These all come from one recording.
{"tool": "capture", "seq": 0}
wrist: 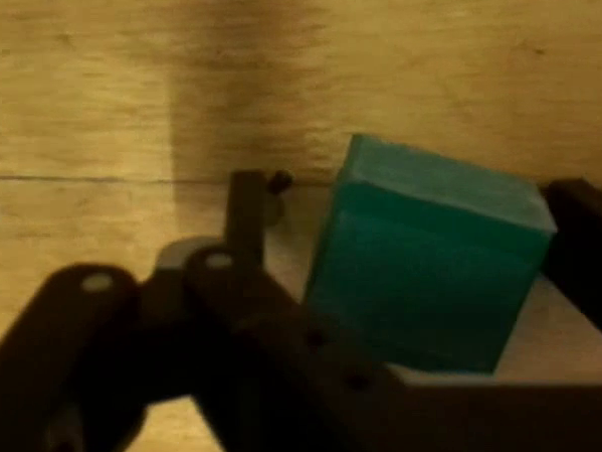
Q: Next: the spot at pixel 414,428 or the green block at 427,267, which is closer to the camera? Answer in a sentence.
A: The spot at pixel 414,428 and the green block at 427,267 differ in depth, and the closer of them is the spot at pixel 414,428.
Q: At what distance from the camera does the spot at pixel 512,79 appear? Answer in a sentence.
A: Along the camera's viewing axis, the spot at pixel 512,79 is 15.5cm out.
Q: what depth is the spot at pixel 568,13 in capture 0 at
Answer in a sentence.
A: The picture puts the spot at pixel 568,13 in capture 0 at a depth of 14.8cm.
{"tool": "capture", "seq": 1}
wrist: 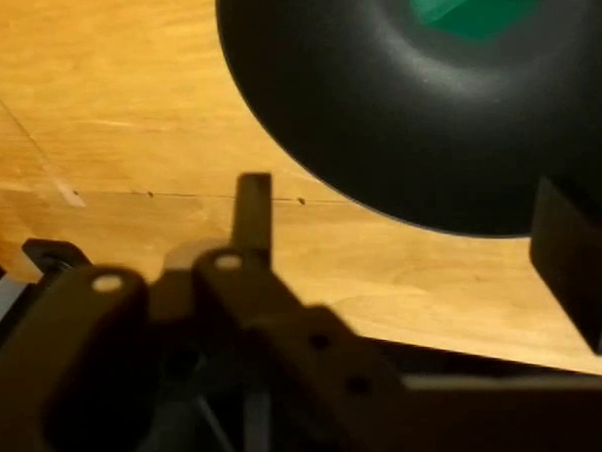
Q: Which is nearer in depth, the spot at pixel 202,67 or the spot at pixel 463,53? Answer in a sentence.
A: The spot at pixel 202,67 and the spot at pixel 463,53 differ in depth, and the closer of them is the spot at pixel 463,53.
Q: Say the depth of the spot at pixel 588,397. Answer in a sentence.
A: In this image, the depth of the spot at pixel 588,397 is roughly 9.6cm.
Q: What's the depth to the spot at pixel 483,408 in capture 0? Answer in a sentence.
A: Looking through the camera, the spot at pixel 483,408 in capture 0 is about 9.2cm away.
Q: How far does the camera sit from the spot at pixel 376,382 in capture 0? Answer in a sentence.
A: In camera coordinates, the spot at pixel 376,382 in capture 0 has a depth of 8.7cm.
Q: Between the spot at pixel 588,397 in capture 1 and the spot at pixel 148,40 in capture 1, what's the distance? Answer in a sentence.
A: A straight line from the spot at pixel 588,397 in capture 1 to the spot at pixel 148,40 in capture 1 would be 43.7cm long.
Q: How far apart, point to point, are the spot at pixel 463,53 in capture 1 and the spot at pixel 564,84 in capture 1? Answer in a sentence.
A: The segment joining the spot at pixel 463,53 in capture 1 and the spot at pixel 564,84 in capture 1 has a length of 5.2cm.
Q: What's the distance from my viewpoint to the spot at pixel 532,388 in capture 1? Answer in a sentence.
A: Judging by eye, the spot at pixel 532,388 in capture 1 is 9.8cm from the camera.
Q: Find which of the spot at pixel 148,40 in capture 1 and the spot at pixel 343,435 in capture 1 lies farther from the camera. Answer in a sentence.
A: Seen from the camera, of the spot at pixel 148,40 in capture 1 and the spot at pixel 343,435 in capture 1 the further one is the spot at pixel 148,40 in capture 1.
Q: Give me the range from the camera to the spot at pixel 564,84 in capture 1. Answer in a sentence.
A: The distance between the lens and the spot at pixel 564,84 in capture 1 is 35.1cm.
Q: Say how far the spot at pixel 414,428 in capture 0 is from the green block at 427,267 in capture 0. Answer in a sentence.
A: Taking depth into account, the spot at pixel 414,428 in capture 0 and the green block at 427,267 in capture 0 are 6.8cm apart.
